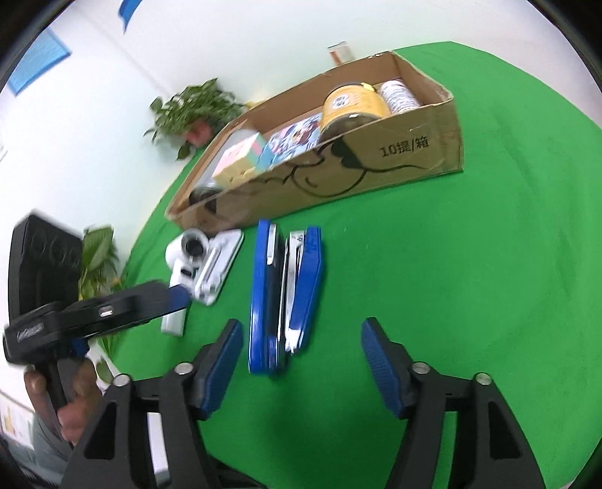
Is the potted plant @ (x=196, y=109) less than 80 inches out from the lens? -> yep
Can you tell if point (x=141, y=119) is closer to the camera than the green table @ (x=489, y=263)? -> nope
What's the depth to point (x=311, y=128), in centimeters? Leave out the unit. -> 32.0
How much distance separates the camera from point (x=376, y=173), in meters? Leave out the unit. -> 0.217
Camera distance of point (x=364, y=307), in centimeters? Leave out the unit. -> 16.6
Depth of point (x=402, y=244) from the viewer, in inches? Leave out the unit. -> 6.9
